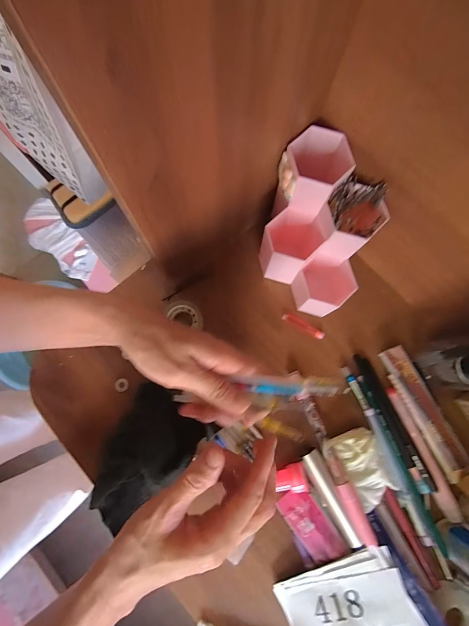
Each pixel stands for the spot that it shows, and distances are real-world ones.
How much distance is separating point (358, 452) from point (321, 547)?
0.10m

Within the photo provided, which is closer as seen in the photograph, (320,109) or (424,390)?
(320,109)

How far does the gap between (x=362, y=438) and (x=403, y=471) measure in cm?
5.9

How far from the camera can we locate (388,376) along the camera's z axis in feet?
1.11

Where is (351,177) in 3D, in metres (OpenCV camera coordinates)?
(0.109, -0.126, 0.278)

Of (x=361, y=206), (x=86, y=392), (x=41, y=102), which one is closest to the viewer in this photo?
(x=41, y=102)

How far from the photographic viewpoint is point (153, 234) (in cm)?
22.7

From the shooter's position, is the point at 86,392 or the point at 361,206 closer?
the point at 361,206

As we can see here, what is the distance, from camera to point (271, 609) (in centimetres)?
28.8

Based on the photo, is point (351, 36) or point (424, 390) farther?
point (424, 390)

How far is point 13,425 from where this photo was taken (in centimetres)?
58.5

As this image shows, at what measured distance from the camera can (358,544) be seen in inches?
11.24

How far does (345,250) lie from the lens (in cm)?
30.4

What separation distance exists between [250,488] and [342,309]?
0.22m

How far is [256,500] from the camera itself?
0.705 feet

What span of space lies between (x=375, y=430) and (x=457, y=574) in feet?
0.52

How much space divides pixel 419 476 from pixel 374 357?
4.94 inches

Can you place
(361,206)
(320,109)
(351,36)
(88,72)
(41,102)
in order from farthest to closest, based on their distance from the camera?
(361,206) > (320,109) > (351,36) > (41,102) > (88,72)

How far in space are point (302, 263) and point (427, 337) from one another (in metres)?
0.19

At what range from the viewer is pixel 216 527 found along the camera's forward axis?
205 mm

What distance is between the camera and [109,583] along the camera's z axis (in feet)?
0.67

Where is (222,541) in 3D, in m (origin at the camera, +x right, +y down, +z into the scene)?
(-0.008, 0.154, 0.201)

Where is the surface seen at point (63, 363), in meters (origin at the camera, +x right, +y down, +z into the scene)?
(-0.194, 0.058, 0.339)
